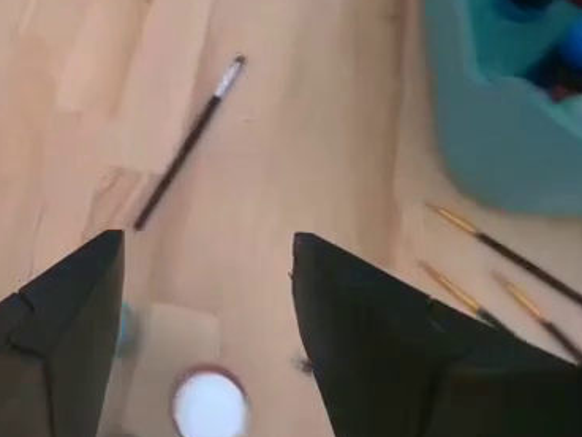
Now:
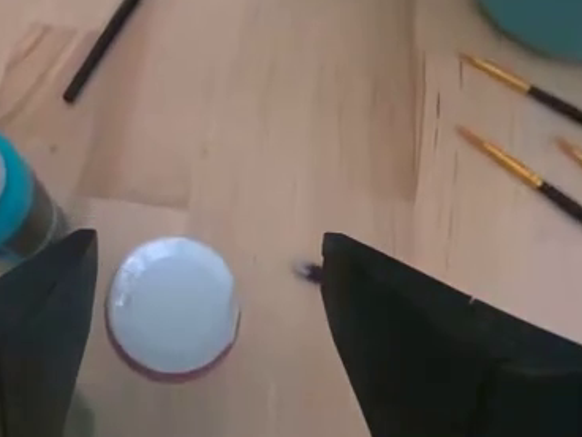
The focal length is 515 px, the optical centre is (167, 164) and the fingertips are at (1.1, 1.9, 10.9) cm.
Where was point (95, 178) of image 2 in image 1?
[155, 290]
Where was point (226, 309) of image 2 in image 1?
[241, 416]
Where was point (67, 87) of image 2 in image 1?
[137, 217]
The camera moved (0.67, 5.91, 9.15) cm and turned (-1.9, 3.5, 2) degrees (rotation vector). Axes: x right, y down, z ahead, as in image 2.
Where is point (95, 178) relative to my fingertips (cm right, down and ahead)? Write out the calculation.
In image 1: (155, 290)
Lens distortion: small
With the camera's turn undone = (155, 290) rotated by (1.9, -3.5, -2) degrees = (128, 273)
Shift in y = 273 − 178 = 95 px
Pixels from centre = 273 − 164 = 109 px
Depth = (focal length × move down − pixels from centre × move ahead) ÷ shift = (515 × 5.91 − 109 × 9.15) ÷ 95 = (3043.65 − 997.35) ÷ 95 = 2046.3 ÷ 95 = 21.5 cm
Right of the camera = (x − centre x) × depth ÷ focal length = (95 − 167) × 21.5 ÷ 515 = -3.0 cm
Down from the camera = (y − centre y) × depth ÷ focal length = (178 − 164) × 21.5 ÷ 515 = 0.6 cm
Offset = (right, down, depth) − fingertips = (-3.0, 0.6, 21.5) − (1.1, 1.9, 10.9) = (-4.1, -1.3, 10.6) cm
If I closed now, would that point be between the fingertips? no
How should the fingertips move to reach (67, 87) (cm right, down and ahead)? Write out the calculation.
In image 1: (137, 217)
Lens distortion: small
With the camera's turn undone = (137, 217) rotated by (1.9, -3.5, -2) degrees = (107, 202)
Shift in y = 202 − 87 = 115 px
Pixels from centre = 202 − 164 = 38 px
Depth = (focal length × move down − pixels from centre × move ahead) ÷ shift = (515 × 5.91 − 38 × 9.15) ÷ 115 = (3043.65 − 347.7) ÷ 115 = 2695.95 ÷ 115 = 23.4 cm
Right of the camera = (x − centre x) × depth ÷ focal length = (67 − 167) × 23.4 ÷ 515 = -4.5 cm
Down from the camera = (y − centre y) × depth ÷ focal length = (87 − 164) × 23.4 ÷ 515 = -3.5 cm
Offset = (right, down, depth) − fingertips = (-4.5, -3.5, 23.4) − (1.1, 1.9, 10.9) = (-5.6, -5.4, 12.5) cm
If I closed now, would that point be between the fingertips? no
